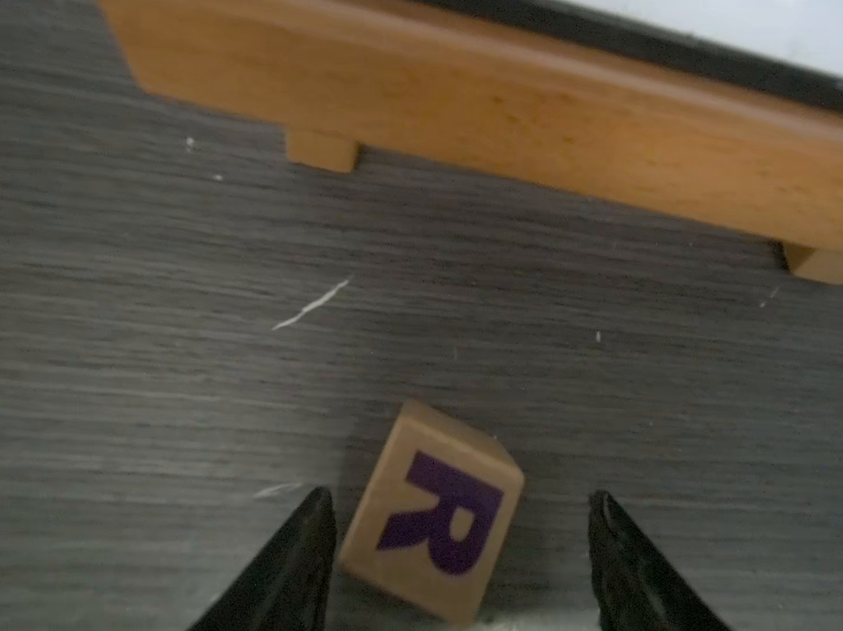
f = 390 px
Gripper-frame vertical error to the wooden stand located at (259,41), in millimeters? Move 93 millimeters up.
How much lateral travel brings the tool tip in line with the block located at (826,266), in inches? About 4 inches to the right, I think.
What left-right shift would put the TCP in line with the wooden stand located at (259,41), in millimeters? 37 millimeters to the left.
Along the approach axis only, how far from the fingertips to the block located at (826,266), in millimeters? It's 47 millimeters.
